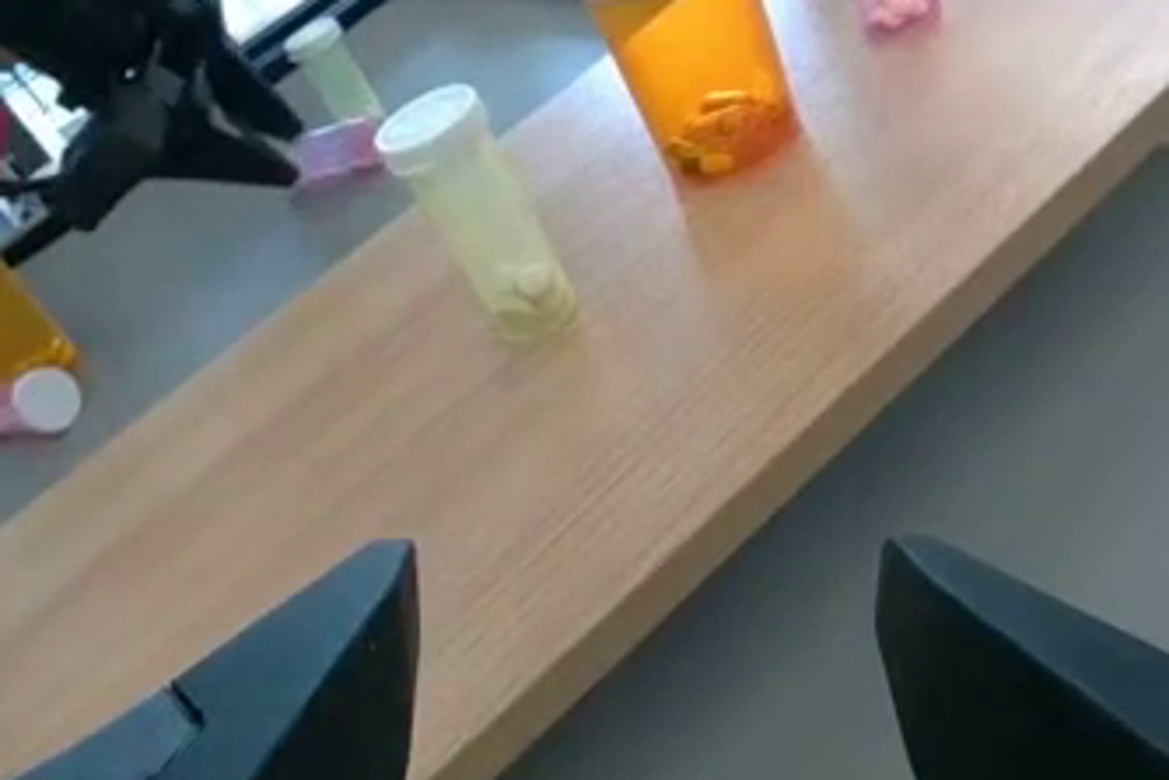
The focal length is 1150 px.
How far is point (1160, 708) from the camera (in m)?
0.072
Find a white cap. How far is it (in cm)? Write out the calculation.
Pixel: (439, 120)
Edge pixels: (380, 156), (482, 102)
Span in the image = √((482 - 380)² + (156 - 102)²) = 115 px
True span ≈ 2.6 cm
Distance from the camera = focal length · true span / span in the image = 1150 · 2.6 / 115 = 26.0 cm
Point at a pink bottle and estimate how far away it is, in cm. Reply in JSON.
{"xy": [904, 8], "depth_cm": 32.1}
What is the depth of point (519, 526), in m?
0.242
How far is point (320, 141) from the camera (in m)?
0.572
